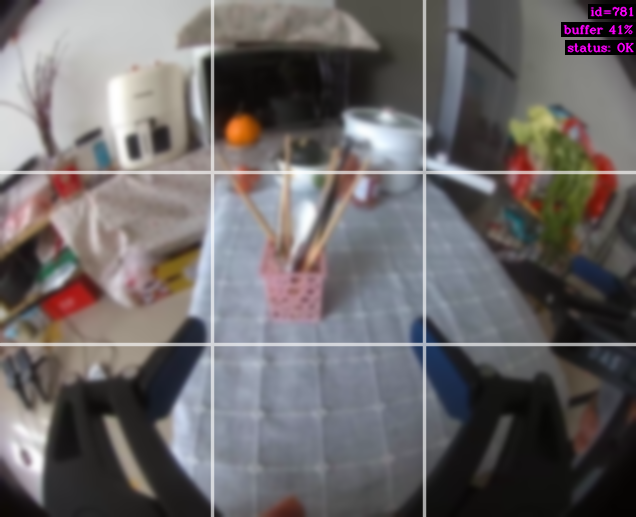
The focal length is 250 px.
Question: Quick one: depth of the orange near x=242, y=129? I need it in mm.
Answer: Along the camera's viewing axis, the orange near x=242, y=129 is 482 mm out.

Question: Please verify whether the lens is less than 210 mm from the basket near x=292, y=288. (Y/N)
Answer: N

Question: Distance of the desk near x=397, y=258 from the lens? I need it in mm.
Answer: The depth of the desk near x=397, y=258 is 428 mm.

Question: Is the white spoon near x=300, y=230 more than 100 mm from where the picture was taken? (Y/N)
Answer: Y

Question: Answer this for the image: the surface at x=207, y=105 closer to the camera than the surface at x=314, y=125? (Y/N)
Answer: Y

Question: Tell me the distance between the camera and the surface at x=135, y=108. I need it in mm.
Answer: Looking through the camera, the surface at x=135, y=108 is about 429 mm away.

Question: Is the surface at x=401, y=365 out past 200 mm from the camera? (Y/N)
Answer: Y

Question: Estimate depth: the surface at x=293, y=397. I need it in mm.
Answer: The camera is separated from the surface at x=293, y=397 by 252 mm.

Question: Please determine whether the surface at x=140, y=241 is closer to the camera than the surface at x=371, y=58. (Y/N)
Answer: Y

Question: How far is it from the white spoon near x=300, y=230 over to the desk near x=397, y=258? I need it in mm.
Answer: Going straight from the white spoon near x=300, y=230 to the desk near x=397, y=258 covers 213 mm.

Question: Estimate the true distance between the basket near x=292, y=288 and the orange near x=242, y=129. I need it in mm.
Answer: The straight-line distance between the basket near x=292, y=288 and the orange near x=242, y=129 is 387 mm.

